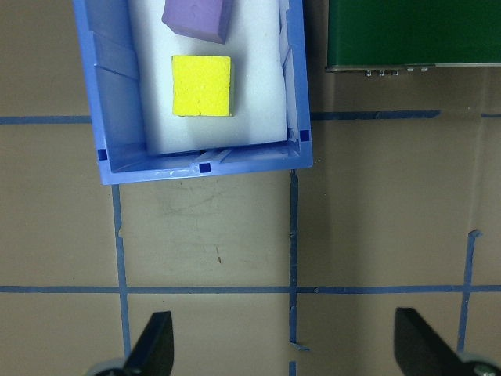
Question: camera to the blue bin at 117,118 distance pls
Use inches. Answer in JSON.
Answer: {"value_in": 15.0}

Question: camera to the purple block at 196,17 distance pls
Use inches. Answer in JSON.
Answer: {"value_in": 15.4}

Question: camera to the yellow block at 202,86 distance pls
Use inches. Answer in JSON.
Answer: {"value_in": 15.5}

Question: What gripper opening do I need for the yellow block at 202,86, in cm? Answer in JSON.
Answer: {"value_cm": 6.2}

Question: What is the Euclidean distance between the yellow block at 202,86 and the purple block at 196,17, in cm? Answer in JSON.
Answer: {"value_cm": 7.4}

